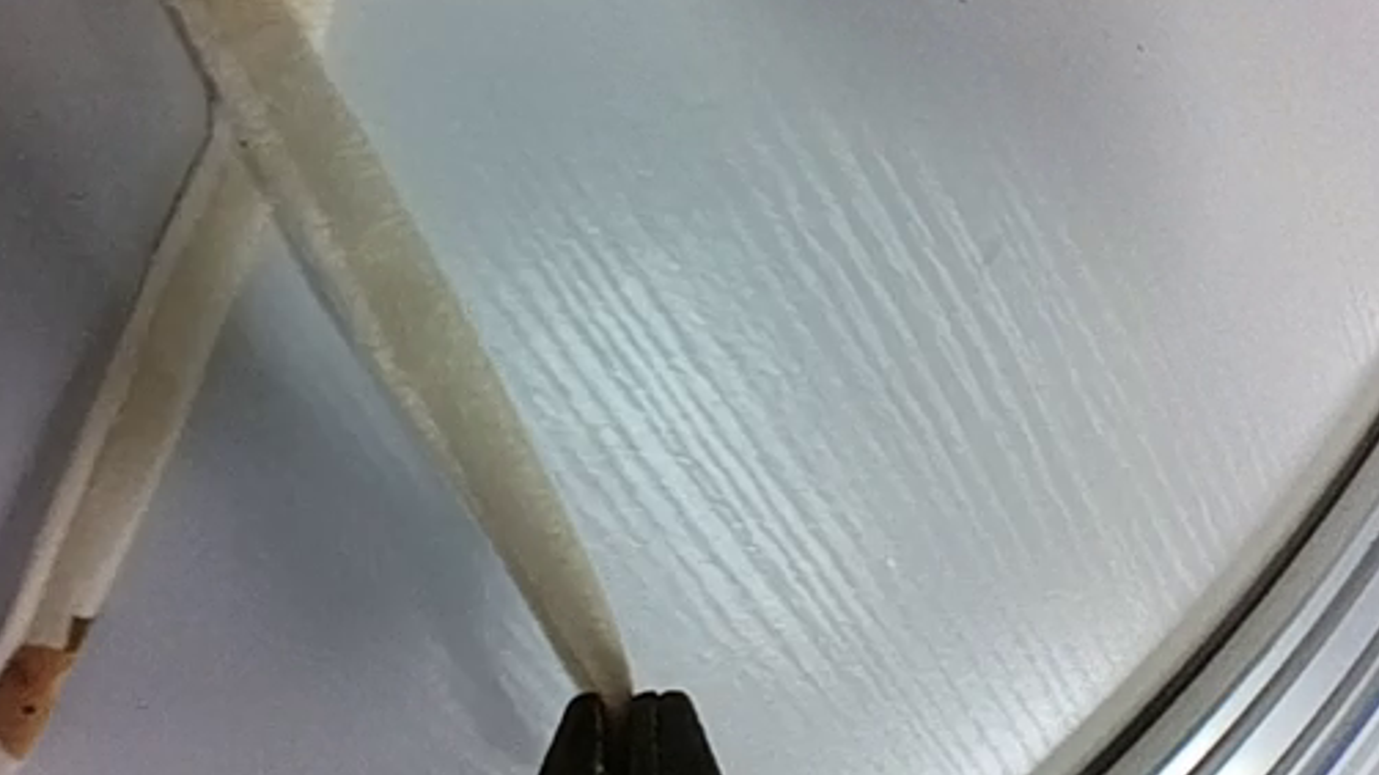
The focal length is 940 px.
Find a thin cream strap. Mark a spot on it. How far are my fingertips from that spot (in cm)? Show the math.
Where the fingertips would meet: at (635, 738), depth ≈ 9.3 cm
Thin cream strap: at (344, 221), depth ≈ 11.3 cm
Forward = object depth - fingertip depth = 11.3 - 9.3 = 2.0 cm
Right of the fingertips ≈ -3.6 cm
Down from the fingertips ≈ -5.7 cm
Total distance = sqrt(forward^2 + right^2 + down^2) = sqrt(2.0^2 + (-3.6)^2 + (-5.7)^2) = 7.0 cm
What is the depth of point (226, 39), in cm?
10.7
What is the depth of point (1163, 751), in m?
0.15
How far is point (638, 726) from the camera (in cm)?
8.4
